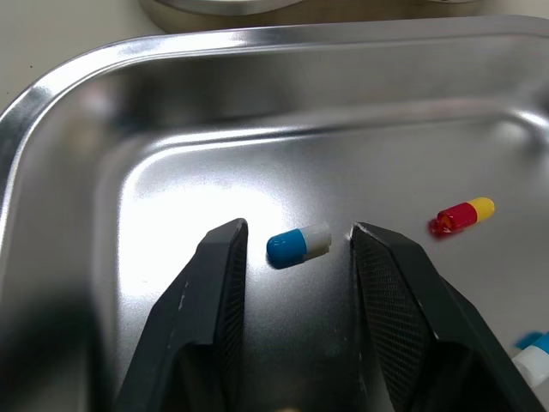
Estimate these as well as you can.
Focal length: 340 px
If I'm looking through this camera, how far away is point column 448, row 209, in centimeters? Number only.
11.0
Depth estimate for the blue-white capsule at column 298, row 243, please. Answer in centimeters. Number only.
10.2
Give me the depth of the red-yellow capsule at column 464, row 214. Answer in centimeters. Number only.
10.7
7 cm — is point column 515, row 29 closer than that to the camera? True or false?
false
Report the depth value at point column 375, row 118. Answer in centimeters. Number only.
12.6
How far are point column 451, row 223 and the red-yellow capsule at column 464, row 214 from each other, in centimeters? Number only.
0.5
